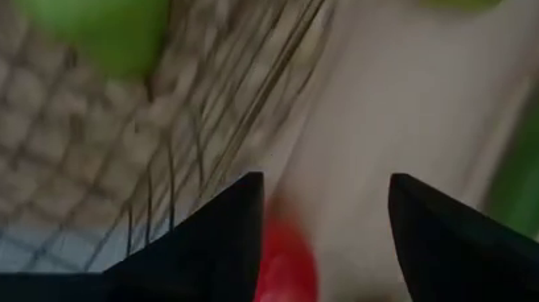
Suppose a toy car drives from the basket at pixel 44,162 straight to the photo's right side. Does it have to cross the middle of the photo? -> yes
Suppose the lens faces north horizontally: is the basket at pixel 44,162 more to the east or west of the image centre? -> west
